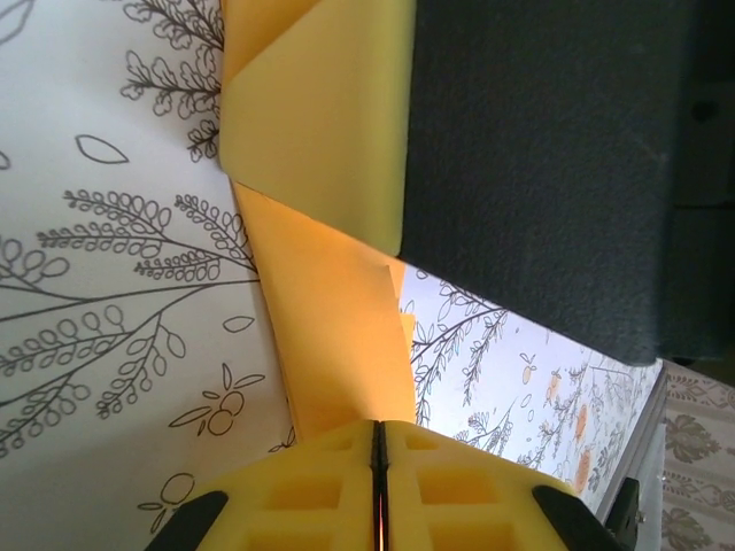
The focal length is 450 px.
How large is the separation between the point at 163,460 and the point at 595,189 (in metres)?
0.078

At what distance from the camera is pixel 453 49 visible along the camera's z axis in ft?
0.159

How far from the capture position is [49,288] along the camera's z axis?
0.062 metres

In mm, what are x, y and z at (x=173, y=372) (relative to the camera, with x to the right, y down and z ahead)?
(-34, 17, 77)

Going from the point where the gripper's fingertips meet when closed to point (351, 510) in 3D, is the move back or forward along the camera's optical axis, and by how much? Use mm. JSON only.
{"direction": "back", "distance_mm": 35}

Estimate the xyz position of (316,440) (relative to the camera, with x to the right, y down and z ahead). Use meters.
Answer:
(-0.010, 0.029, 0.080)

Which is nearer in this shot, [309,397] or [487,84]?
[487,84]

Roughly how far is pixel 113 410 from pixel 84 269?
2.3 cm

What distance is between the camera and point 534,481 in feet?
0.211

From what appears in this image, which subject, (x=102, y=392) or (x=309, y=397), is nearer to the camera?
(x=102, y=392)

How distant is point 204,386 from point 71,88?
5.2cm

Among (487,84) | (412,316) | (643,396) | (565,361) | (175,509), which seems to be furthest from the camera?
(643,396)

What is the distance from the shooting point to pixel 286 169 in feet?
0.203

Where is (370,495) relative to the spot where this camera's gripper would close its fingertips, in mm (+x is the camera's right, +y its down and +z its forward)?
(-2, -4, -31)

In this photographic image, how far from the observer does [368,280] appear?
90 mm

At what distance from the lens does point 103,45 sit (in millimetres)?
65

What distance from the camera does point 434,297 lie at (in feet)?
0.451

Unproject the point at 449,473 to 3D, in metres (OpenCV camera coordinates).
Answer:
(0.012, 0.031, 0.070)

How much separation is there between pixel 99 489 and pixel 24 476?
0.42 inches

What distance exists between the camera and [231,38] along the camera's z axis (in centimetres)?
7.7

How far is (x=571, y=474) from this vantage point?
0.873 feet

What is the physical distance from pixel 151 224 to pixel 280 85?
0.031 meters

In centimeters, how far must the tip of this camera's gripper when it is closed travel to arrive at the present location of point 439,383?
5.3

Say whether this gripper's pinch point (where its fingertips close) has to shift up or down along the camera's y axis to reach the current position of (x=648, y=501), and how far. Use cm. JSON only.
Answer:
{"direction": "down", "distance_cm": 20.6}

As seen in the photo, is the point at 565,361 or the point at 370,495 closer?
the point at 370,495

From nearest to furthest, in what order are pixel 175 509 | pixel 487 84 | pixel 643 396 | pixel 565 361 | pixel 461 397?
pixel 487 84 < pixel 175 509 < pixel 461 397 < pixel 565 361 < pixel 643 396

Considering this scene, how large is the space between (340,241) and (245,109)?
0.095 ft
